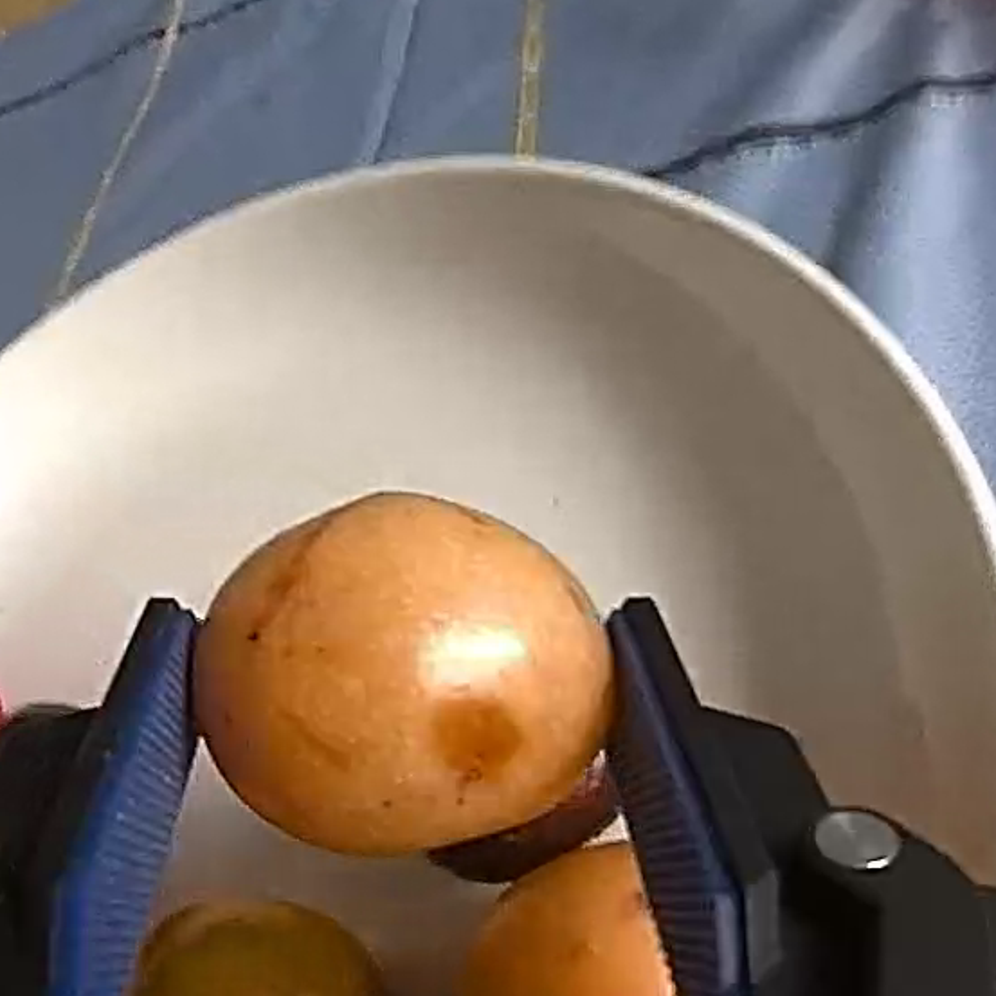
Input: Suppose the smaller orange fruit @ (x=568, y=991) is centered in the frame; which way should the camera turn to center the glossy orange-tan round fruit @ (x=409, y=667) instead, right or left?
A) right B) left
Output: B
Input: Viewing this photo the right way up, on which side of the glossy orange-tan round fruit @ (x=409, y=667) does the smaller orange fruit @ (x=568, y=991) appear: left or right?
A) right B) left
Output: A
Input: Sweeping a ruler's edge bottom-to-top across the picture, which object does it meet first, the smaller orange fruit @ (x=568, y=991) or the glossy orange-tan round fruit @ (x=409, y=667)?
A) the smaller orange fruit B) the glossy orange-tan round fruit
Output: A
